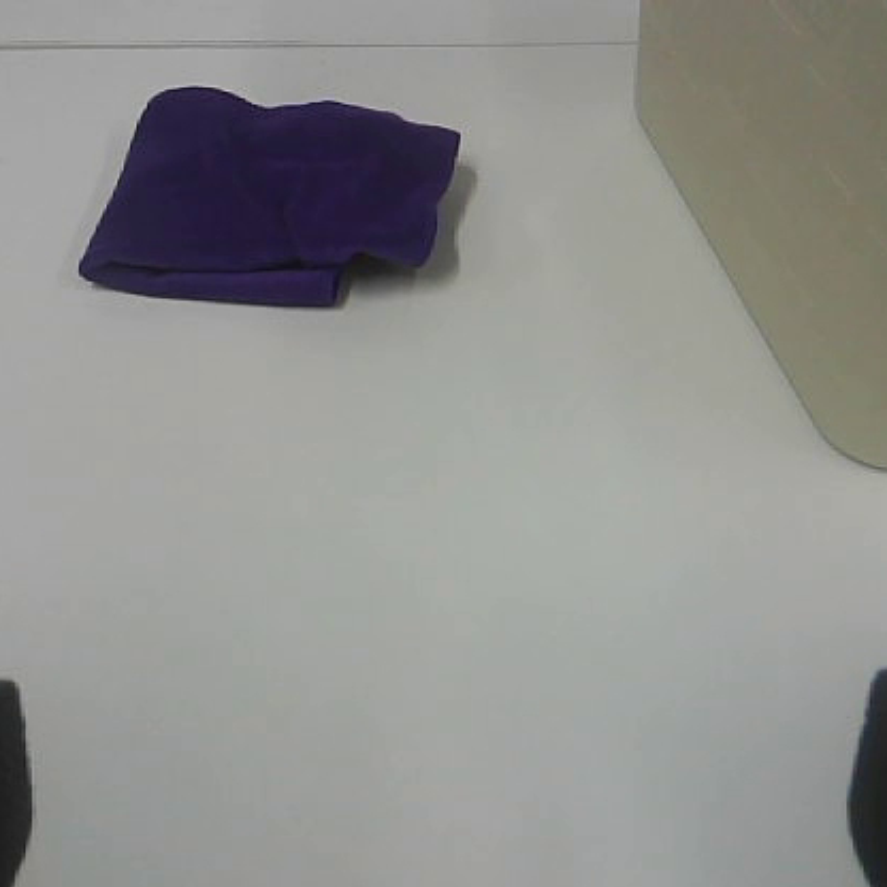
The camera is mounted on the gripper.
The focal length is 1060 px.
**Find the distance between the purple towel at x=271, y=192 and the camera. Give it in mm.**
543 millimetres

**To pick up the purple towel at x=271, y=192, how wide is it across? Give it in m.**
0.167 metres

